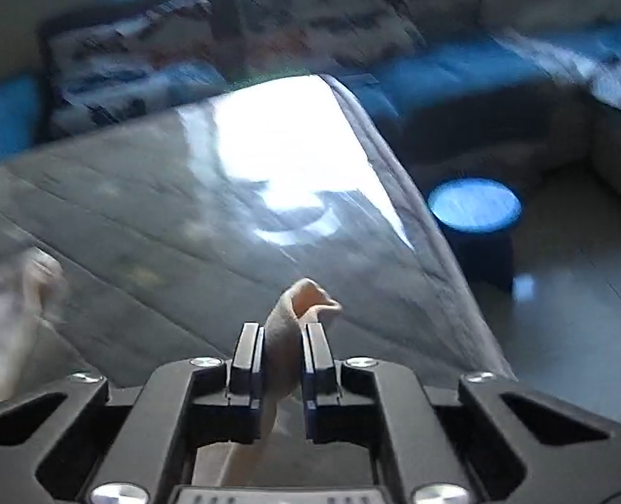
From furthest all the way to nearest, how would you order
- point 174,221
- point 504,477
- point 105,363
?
1. point 174,221
2. point 105,363
3. point 504,477

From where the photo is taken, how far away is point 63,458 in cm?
6.8

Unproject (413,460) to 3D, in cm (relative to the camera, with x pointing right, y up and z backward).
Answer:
(1.4, -2.7, -6.8)

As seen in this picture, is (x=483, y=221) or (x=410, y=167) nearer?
(x=483, y=221)

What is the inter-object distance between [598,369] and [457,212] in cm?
46.4

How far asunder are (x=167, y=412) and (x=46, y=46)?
2.08 metres

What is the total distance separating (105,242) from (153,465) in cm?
37.5

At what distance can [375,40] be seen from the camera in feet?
5.59

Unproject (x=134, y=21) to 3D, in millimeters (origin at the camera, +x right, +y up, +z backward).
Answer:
(-610, 800, -1723)

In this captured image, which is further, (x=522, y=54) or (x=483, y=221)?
(x=522, y=54)

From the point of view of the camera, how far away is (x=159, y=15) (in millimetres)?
1711

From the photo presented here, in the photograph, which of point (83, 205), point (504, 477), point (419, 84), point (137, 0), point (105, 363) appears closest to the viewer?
point (504, 477)

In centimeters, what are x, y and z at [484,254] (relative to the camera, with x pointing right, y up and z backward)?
(39.3, -0.9, -119.8)

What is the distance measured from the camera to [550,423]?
3.08 inches

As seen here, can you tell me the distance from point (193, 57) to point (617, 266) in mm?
1459

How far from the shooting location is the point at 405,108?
4.556 ft

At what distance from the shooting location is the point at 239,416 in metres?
0.10

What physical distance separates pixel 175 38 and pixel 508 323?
1385 mm

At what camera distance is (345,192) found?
1.336ft

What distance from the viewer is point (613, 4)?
1595mm

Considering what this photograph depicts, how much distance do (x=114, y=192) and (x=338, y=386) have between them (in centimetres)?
43.5

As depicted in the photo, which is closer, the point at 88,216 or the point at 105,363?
the point at 105,363

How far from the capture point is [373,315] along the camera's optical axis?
29.5 centimetres
